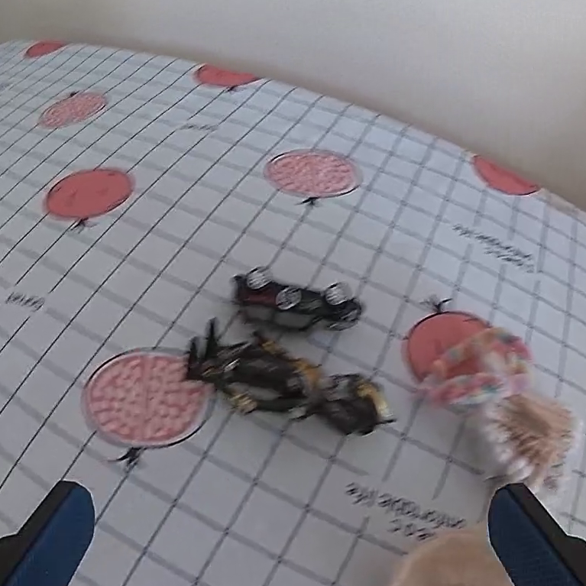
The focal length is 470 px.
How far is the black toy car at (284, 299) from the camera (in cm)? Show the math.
Actual size ≈ 7.0 cm
Edges: (234, 290), (361, 315)
Apparent size = sqrt((361 - 234)^2 + (315 - 290)^2) = 129 px
Depth = focal length * actual size / apparent size = 470 * 7.0 / 129 = 25.5 cm
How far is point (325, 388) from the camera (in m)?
0.228
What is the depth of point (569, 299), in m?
0.307
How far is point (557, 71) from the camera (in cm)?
33.4
